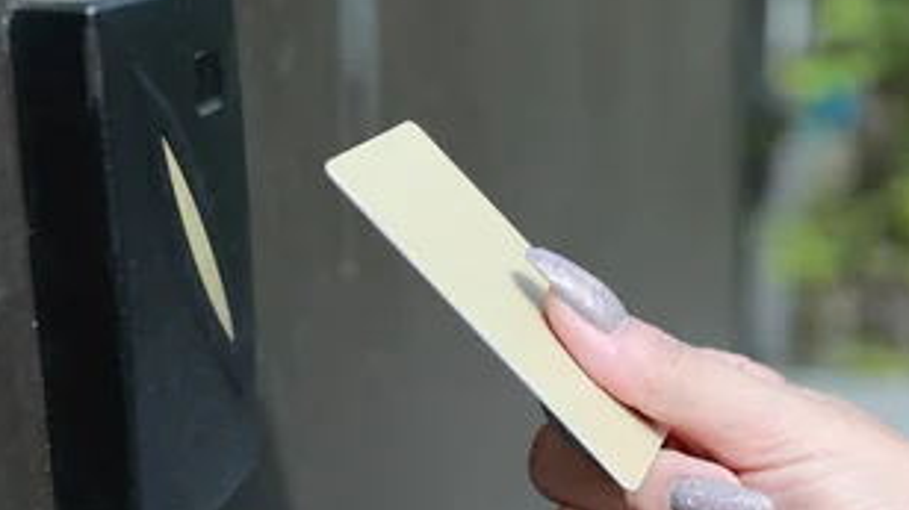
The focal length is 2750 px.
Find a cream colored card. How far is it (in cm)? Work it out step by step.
Location: (488, 284)
Edges: (370, 140), (644, 476)
Span in pixels = sqrt((644 - 370)^2 + (476 - 140)^2) = 434 px
Physical span ≈ 8.3 cm
Distance from the camera = focal length * physical span / span in pixels = 2750 * 8.3 / 434 = 52.6 cm
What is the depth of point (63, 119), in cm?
44.6
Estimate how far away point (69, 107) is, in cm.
44.6
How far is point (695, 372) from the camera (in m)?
0.590
